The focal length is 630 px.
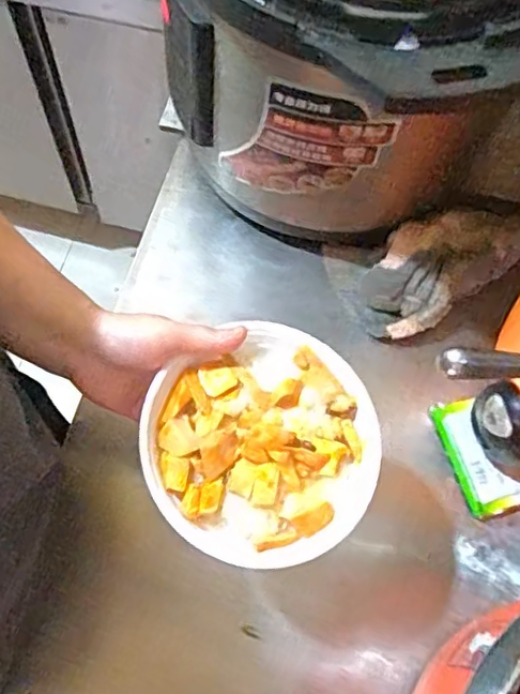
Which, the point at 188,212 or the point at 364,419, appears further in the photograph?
the point at 188,212

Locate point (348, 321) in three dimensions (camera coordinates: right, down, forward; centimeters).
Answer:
(9.2, -2.8, 69.3)

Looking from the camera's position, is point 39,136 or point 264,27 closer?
point 264,27

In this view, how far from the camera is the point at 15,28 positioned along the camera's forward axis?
93.3 cm

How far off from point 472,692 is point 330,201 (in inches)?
16.98

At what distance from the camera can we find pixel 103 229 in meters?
1.408

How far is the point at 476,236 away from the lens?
0.675m

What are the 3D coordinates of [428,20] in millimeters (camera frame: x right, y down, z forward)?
(115, -228, 454)

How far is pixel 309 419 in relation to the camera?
46.3 cm

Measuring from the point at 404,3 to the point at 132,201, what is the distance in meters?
0.996

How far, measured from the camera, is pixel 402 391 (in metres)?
0.664

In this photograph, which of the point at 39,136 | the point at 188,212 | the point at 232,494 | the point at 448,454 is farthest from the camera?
the point at 39,136

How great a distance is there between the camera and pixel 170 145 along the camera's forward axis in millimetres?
1145

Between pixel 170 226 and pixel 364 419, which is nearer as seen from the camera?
pixel 364 419

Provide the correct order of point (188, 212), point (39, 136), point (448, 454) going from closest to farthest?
point (448, 454), point (188, 212), point (39, 136)

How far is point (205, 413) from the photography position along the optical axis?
457 mm

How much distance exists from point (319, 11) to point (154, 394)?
301 mm

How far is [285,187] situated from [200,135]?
0.102 meters

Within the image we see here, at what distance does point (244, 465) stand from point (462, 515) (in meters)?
0.274

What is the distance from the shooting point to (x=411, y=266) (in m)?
0.660

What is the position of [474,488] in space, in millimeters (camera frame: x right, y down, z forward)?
(201, 135, 624)

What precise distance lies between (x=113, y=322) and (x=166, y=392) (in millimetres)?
65

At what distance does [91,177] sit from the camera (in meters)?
1.328
